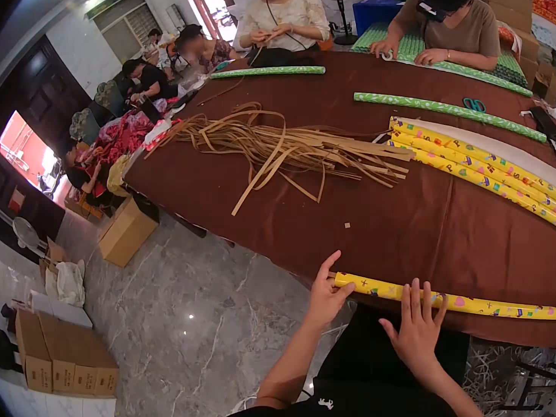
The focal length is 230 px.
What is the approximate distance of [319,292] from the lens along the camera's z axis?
0.385m

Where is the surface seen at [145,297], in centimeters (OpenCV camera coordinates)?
(-107.9, 68.5, 155.3)

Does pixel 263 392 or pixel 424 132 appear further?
pixel 424 132

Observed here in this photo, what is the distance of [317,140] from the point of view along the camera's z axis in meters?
0.609

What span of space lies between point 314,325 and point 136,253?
2027 mm

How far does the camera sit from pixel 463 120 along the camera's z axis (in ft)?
1.687

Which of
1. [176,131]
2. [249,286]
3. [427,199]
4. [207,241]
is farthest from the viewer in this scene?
[207,241]

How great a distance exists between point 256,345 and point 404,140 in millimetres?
1215

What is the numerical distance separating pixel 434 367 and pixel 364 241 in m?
0.293

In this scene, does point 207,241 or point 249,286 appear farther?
point 207,241

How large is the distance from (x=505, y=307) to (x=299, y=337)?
0.408 metres

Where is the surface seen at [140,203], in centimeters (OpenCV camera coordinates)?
(-114.3, -4.5, 168.1)

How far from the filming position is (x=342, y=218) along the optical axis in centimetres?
49.7

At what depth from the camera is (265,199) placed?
59.1cm

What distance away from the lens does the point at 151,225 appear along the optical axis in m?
1.739

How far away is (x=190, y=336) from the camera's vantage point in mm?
1282

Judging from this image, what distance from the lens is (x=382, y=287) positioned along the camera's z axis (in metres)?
0.372

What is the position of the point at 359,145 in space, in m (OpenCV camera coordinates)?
(0.207, -0.165, 0.563)

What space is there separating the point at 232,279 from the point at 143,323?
94.2cm

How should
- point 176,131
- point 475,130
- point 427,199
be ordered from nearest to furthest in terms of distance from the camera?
point 427,199 < point 475,130 < point 176,131

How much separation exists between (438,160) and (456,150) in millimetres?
56

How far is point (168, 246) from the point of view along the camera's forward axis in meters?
1.688
